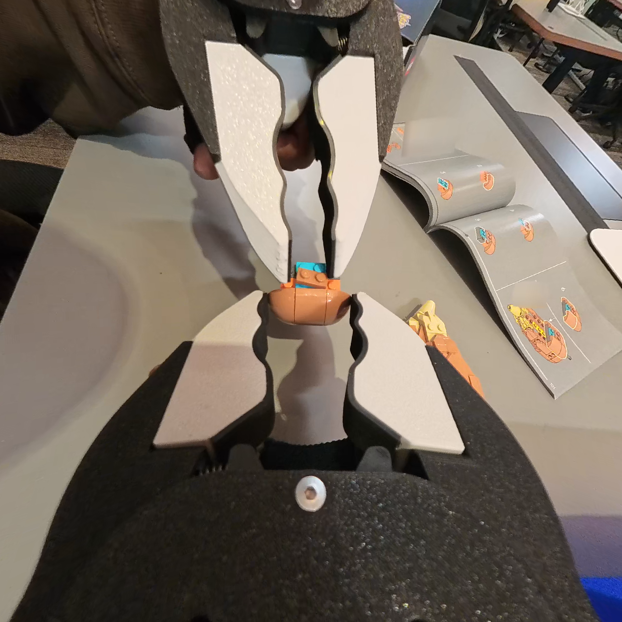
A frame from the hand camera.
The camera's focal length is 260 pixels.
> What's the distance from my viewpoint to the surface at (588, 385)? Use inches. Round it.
around 9 inches
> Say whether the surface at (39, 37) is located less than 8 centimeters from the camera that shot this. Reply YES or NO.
NO
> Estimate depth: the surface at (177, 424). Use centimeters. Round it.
around 7 centimeters
